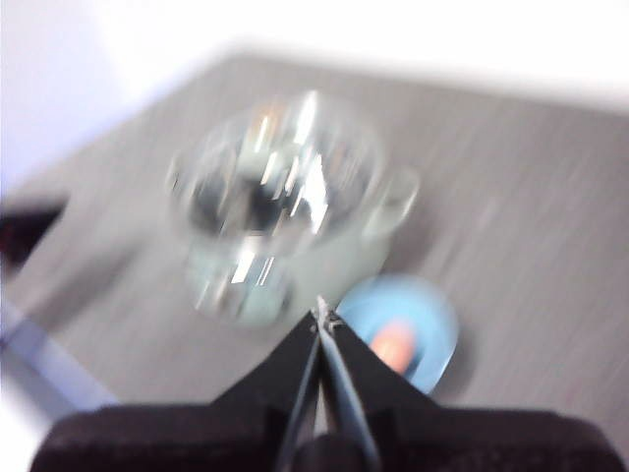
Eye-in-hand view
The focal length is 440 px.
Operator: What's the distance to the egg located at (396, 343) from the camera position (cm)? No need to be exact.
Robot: That's 43 cm.
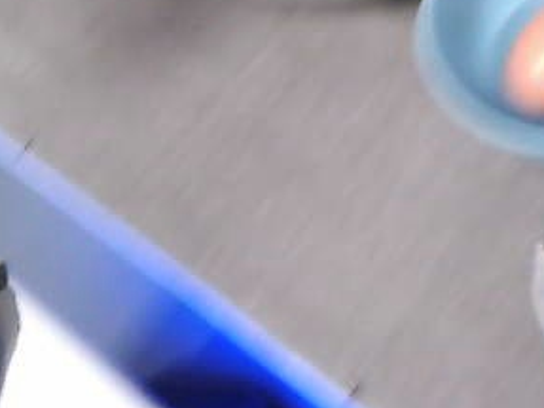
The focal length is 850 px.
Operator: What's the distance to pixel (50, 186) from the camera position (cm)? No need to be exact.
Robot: That's 45 cm.
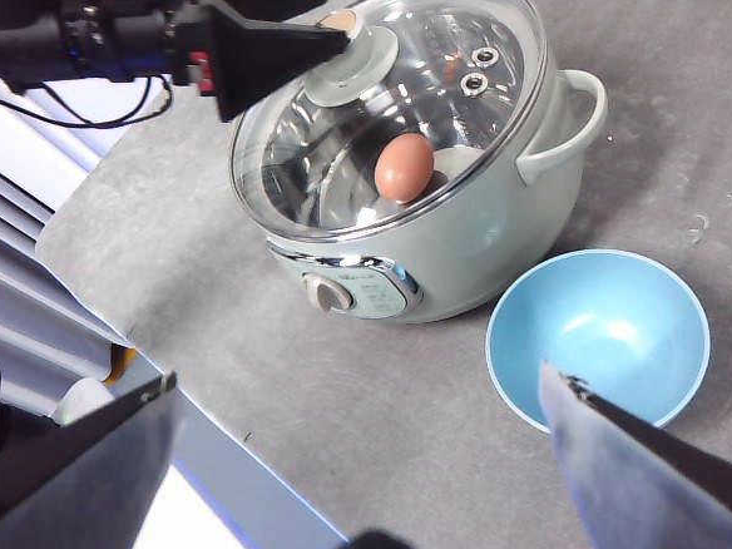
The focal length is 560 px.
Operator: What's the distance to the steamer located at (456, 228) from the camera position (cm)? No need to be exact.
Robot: That's 34 cm.
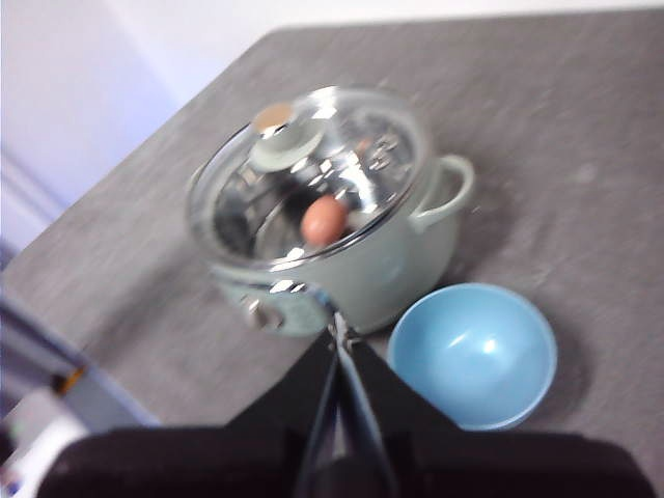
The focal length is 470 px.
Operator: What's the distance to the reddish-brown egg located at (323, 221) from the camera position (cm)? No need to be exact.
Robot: That's 45 cm.
